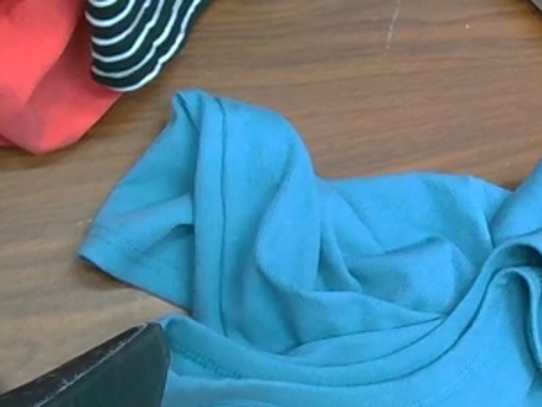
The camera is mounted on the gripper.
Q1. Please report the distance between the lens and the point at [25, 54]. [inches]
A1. about 12.2in

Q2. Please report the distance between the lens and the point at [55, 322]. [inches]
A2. about 13.3in

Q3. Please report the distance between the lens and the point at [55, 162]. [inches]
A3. about 14.3in

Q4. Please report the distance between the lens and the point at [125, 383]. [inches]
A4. about 5.1in

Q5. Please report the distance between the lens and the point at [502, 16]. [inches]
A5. about 18.8in

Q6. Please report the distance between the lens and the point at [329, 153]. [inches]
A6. about 15.9in

